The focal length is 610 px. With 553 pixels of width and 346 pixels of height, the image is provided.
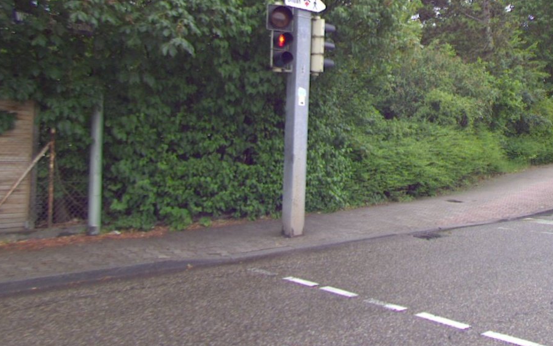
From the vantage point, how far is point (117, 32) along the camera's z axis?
27.8ft

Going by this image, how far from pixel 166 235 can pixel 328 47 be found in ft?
14.6

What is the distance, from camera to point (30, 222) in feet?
29.6

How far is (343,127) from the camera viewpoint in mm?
12600

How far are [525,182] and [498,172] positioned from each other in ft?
13.9

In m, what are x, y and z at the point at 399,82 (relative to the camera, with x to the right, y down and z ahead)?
(3.94, -2.80, 19.13)

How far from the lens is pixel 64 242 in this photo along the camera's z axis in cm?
864

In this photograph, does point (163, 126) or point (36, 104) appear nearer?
point (36, 104)

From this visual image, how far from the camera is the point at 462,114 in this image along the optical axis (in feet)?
58.5

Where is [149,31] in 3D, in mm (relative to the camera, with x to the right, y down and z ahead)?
(-1570, -1722, 7915)

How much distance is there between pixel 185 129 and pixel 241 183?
133cm

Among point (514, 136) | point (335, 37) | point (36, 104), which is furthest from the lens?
point (514, 136)

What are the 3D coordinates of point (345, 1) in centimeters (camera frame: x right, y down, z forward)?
(122, -291, 1060)

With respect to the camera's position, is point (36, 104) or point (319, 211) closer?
point (36, 104)

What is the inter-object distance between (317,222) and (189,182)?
7.03 ft

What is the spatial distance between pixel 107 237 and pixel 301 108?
14.0ft

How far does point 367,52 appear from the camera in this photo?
1032 centimetres

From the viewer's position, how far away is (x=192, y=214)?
1025 cm

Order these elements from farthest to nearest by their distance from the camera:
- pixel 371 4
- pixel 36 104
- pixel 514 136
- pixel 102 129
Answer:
pixel 514 136 → pixel 371 4 → pixel 102 129 → pixel 36 104

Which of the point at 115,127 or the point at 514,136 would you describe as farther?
the point at 514,136

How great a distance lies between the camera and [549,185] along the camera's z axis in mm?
16638

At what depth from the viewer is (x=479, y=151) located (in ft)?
59.9

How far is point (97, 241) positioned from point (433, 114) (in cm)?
1149
